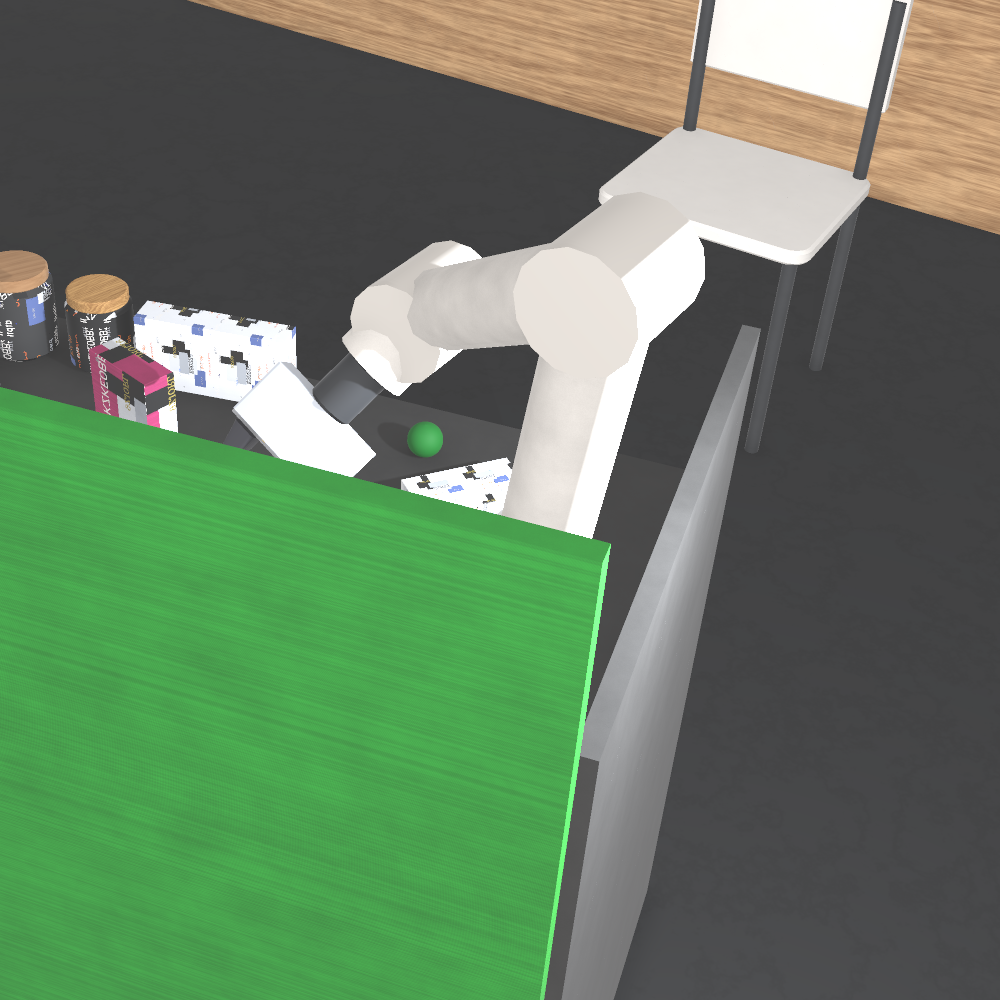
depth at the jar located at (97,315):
6 ft
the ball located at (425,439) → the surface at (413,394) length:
5 ft
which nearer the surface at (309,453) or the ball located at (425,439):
the surface at (309,453)
